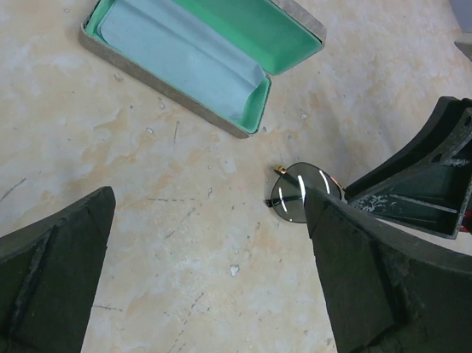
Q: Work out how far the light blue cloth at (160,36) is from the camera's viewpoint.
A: Approx. 27 cm
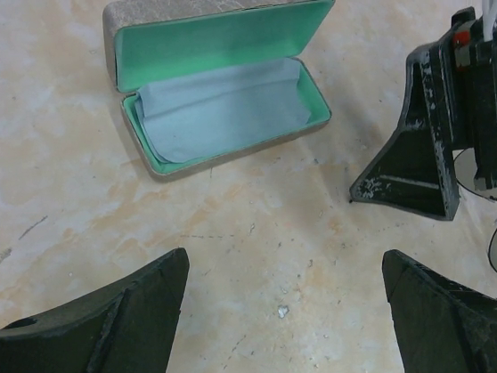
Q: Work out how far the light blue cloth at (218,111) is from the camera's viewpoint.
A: Approx. 27 cm
